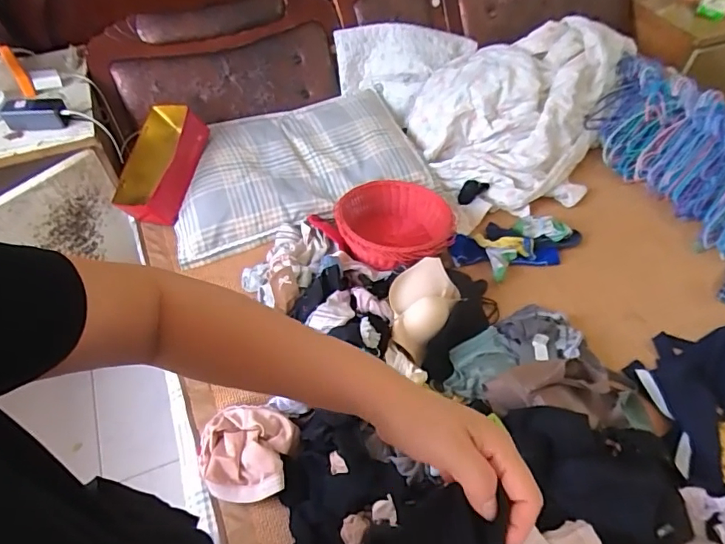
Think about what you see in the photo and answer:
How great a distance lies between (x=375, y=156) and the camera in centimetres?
129.9

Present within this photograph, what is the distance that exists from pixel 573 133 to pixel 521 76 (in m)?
0.205

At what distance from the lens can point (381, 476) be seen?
782 millimetres

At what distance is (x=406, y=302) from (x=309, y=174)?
48.6 centimetres

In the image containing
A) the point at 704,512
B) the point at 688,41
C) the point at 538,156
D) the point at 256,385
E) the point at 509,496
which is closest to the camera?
the point at 509,496

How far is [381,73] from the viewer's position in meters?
1.455

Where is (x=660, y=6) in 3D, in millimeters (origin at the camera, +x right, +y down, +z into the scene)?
(1044, -927, 1809)

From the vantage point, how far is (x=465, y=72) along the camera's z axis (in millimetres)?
1382

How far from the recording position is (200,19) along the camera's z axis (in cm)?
139.8

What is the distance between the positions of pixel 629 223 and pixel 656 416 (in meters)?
0.512

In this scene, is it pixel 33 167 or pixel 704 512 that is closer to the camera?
pixel 704 512

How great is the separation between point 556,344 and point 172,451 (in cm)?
97.8

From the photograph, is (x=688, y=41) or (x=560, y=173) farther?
(x=688, y=41)

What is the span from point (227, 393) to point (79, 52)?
3.373 feet

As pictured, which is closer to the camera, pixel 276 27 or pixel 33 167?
pixel 33 167

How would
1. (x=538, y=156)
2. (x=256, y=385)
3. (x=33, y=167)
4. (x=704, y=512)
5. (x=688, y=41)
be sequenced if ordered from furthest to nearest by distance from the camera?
(x=688, y=41)
(x=538, y=156)
(x=33, y=167)
(x=704, y=512)
(x=256, y=385)

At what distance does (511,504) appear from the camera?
1.003 ft

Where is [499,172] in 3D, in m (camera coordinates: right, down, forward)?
(0.360, -0.260, 1.315)

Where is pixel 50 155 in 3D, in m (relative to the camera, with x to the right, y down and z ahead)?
(-0.702, -0.261, 1.070)

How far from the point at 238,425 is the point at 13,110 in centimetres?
87.8

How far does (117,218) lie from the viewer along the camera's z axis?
1218 mm

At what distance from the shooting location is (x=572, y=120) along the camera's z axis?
1.323 metres

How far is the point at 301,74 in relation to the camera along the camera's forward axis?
1417 mm
